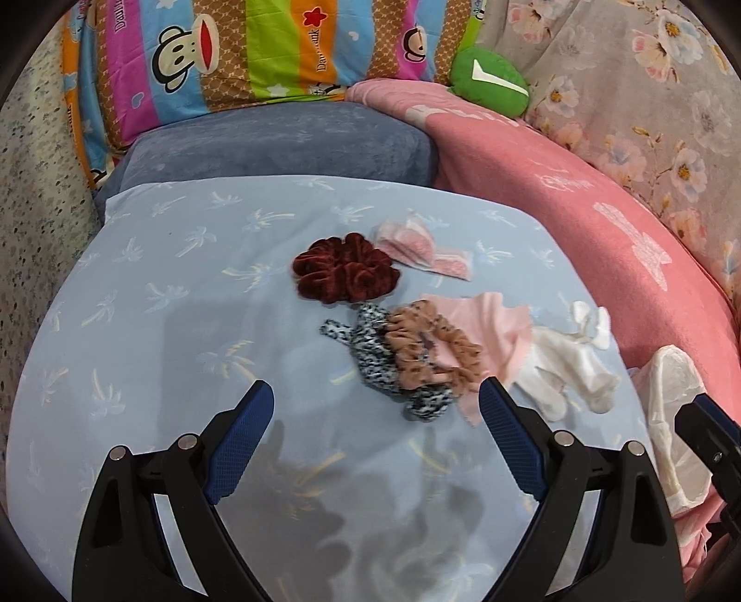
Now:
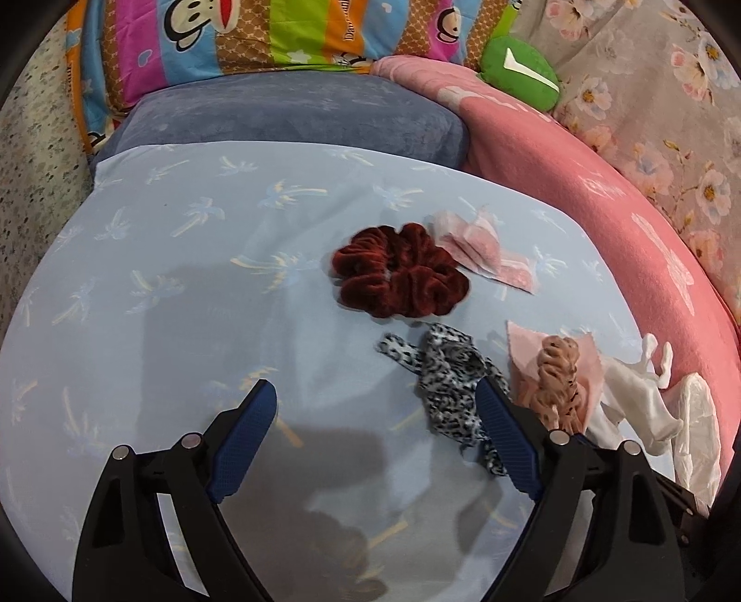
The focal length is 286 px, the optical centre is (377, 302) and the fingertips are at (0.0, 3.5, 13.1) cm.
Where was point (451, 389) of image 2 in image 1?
[375, 348]
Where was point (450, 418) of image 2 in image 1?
[374, 370]
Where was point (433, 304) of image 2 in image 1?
[363, 289]
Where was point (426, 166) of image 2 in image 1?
[381, 185]
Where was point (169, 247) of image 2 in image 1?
[174, 264]
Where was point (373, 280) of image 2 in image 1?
[318, 276]
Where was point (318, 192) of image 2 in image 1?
[287, 216]
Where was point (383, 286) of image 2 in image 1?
[325, 279]
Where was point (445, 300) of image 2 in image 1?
[374, 286]
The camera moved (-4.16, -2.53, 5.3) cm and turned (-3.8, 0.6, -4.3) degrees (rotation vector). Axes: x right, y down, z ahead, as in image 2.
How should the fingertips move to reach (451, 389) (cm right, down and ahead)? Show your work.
In image 1: (375, 348)
Lens distortion: small
Corrected for the turn = (375, 348) rotated by (3.8, -0.6, 4.3) degrees = (369, 328)
Shift in x = 369 − 451 = -82 px
Pixels from centre = 369 − 377 = -8 px
Depth = (focal length × move right − pixels from centre × move ahead) / shift = (286 × (-4.16) − (-8) × 5.3) / (-82) = (-1189.76 − (-42.4)) / (-82) = -1147.36 / (-82) = 14.0 cm
Right of the camera ≈ 3.9 cm
Down from the camera ≈ 4.5 cm
From the fingertips = (right, down, depth) − fingertips = (3.9, 4.5, 14.0) − (0.0, 3.5, 13.1) = (3.9, 1.0, 0.9) cm
If I closed now, would that point be between the fingertips? maybe
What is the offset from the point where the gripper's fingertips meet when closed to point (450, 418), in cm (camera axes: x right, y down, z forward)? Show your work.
In image 1: (374, 370)
Lens distortion: too large to triangulate
Depth ≈ 13.1 cm
Right of the camera ≈ 3.7 cm
Down from the camera ≈ 5.8 cm
From the fingertips = (right, down, depth) − fingertips = (3.7, 5.8, 13.1) − (0.0, 3.5, 13.1) = (3.7, 2.3, 0.0) cm
If I closed now, would that point be between the fingertips? no
